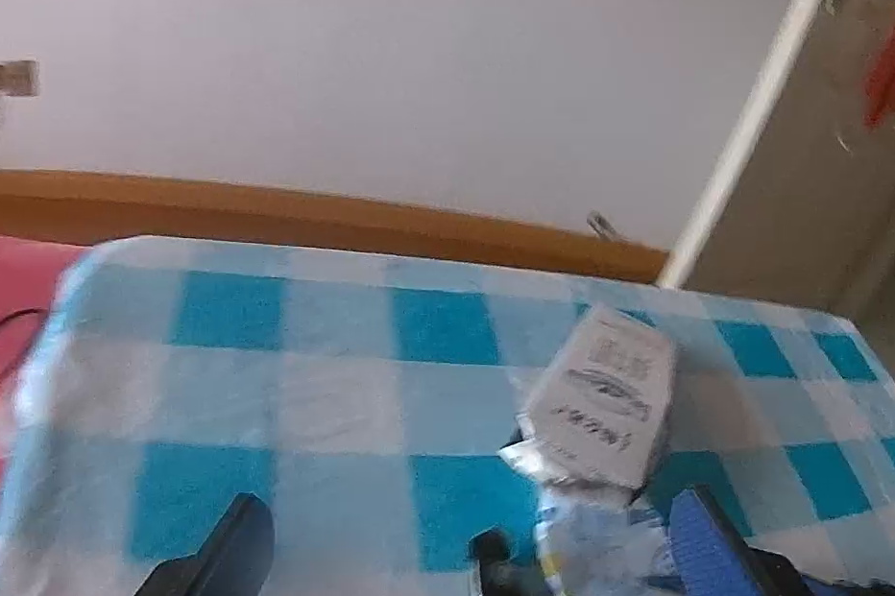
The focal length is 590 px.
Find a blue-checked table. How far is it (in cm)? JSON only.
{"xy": [325, 387], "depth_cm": 26.4}
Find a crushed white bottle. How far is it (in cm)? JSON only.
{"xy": [594, 570], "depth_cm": 20.9}
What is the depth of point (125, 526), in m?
0.19
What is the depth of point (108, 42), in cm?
100.0
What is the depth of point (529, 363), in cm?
31.1
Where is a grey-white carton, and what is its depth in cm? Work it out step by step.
Pixel: (600, 401)
Opposite edges: (538, 378), (665, 439)
Size in the image = √((665 - 538)² + (439 - 378)²) = 141 px
Actual size ≈ 5.8 cm
Depth = focal length · actual size / size in the image = 590 · 5.8 / 141 = 24.3 cm
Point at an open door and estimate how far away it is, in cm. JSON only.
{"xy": [862, 51], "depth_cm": 86.2}
